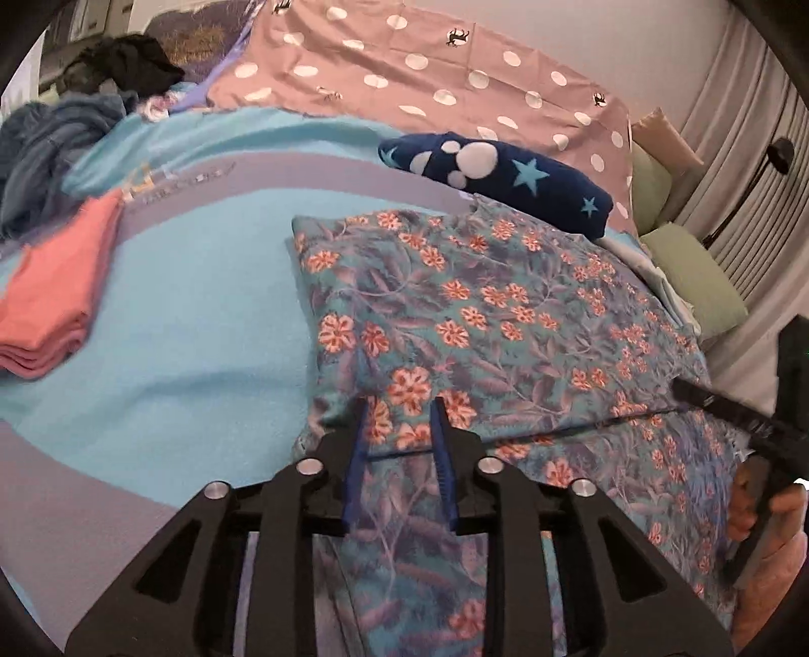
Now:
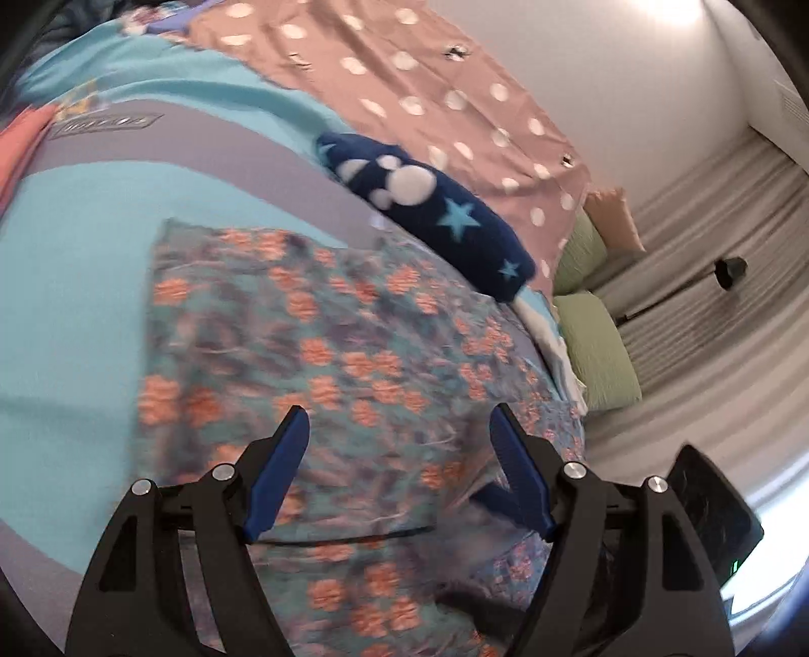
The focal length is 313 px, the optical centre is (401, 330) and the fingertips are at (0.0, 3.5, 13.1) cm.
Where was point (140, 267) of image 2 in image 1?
[282, 258]
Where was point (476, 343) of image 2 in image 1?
[584, 270]
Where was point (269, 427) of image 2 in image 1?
[435, 349]
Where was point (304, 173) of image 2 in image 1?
[385, 173]
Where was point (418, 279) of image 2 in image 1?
[515, 227]
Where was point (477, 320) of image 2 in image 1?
[578, 254]
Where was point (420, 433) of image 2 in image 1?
[562, 346]
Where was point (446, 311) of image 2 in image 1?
[549, 247]
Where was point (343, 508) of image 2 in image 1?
[513, 409]
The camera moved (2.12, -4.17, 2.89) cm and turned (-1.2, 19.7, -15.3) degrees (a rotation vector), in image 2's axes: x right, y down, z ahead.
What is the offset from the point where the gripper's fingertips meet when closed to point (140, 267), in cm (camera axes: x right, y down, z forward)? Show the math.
In image 1: (282, 258)
Lens distortion: too large to triangulate
Depth ≈ 12.0 cm
Right of the camera ≈ -13.8 cm
Down from the camera ≈ -3.3 cm
Offset = (right, down, depth) - fingertips = (-13.8, -3.3, 12.0) - (0.0, 3.5, 13.1) = (-13.8, -6.8, -1.1) cm
Between the fingers? no
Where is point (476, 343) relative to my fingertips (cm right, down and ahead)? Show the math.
In image 1: (584, 270)
Lens distortion: large, but it has little effect on this depth
Without the rotation = (584, 270) rotated by (1.2, -19.7, 15.3) degrees = (470, 302)
Disparity in y = 302 - 343 = -41 px
Pixels from centre = 302 - 330 = -28 px
Depth = (focal length × move down - pixels from centre × move ahead) / disparity = (313 × (-4.17) - (-28) × 2.89) / (-41) = (-1305.21 - (-80.92)) / (-41) = -1224.29 / (-41) = 29.9 cm
Right of the camera ≈ 7.4 cm
Down from the camera ≈ 1.3 cm
Offset = (right, down, depth) - fingertips = (7.4, 1.3, 29.9) - (0.0, 3.5, 13.1) = (7.4, -2.2, 16.8) cm
Between the fingers? no
